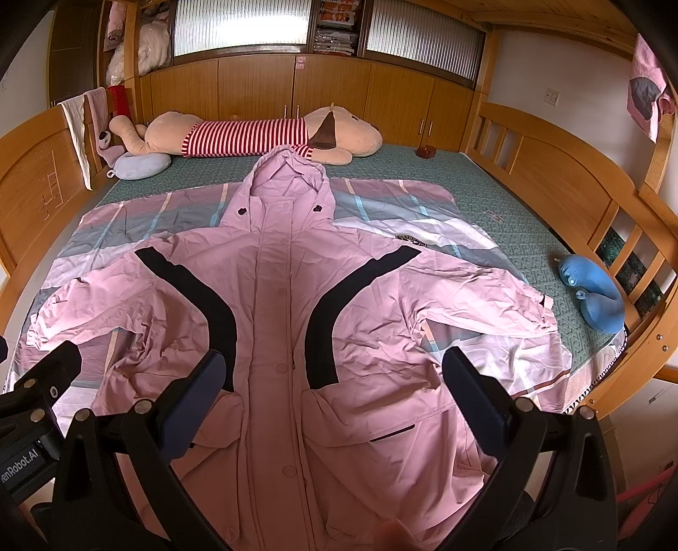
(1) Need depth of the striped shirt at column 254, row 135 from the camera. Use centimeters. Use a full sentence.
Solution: The striped shirt at column 254, row 135 appears at a camera distance of 89.7 centimeters.
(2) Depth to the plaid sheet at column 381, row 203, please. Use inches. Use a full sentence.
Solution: The distance from the camera to the plaid sheet at column 381, row 203 is 28.6 inches.
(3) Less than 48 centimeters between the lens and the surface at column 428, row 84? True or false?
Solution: False
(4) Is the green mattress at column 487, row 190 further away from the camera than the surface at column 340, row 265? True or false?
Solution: True
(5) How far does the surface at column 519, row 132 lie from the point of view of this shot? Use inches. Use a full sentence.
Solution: In this image, the depth of the surface at column 519, row 132 is roughly 35.1 inches.
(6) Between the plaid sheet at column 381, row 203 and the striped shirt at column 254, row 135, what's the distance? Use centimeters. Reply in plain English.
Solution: Straight-line distance, the plaid sheet at column 381, row 203 to the striped shirt at column 254, row 135: 60.0 centimeters.
